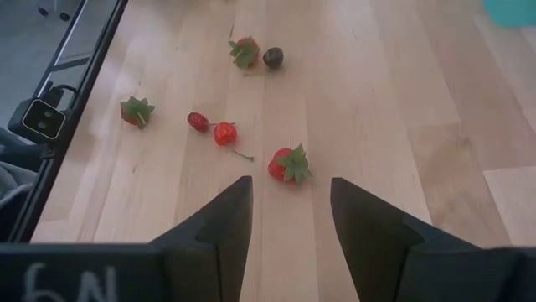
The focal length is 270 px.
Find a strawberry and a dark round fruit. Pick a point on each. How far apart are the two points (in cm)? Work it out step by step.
Strawberry: at (289, 164), depth ≈ 23.9 cm
Dark round fruit: at (272, 58), depth ≈ 32.0 cm
Gap across the image ≈ 12.1 cm
Depth gap = 32.0 - 23.9 = 8.1 cm
Distance = √(gap across the image² + depth gap²) = √(12.1² + 8.1²) = 14.6 cm
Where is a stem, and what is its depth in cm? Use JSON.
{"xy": [249, 158], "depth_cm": 28.4}
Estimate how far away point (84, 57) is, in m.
2.029
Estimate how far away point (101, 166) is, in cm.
33.5
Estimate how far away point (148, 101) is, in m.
0.368
